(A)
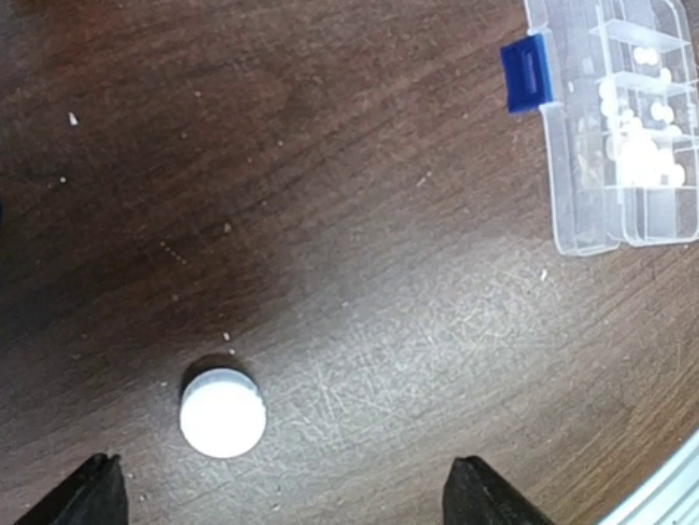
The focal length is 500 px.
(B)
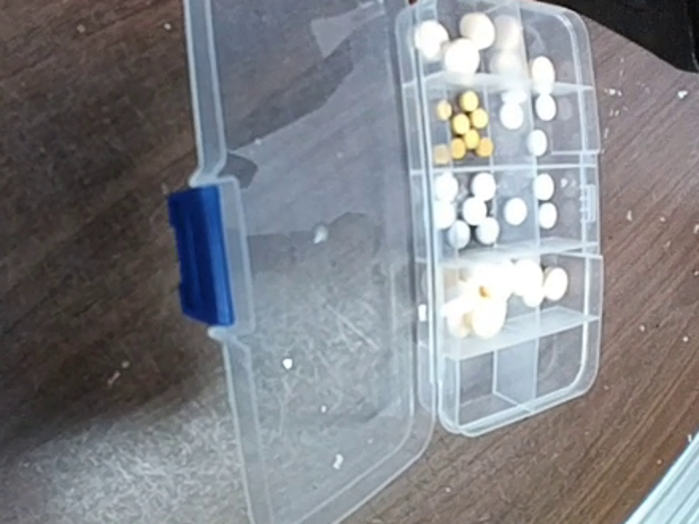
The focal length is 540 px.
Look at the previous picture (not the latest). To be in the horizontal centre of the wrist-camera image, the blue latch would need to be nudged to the left.
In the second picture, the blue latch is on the left.
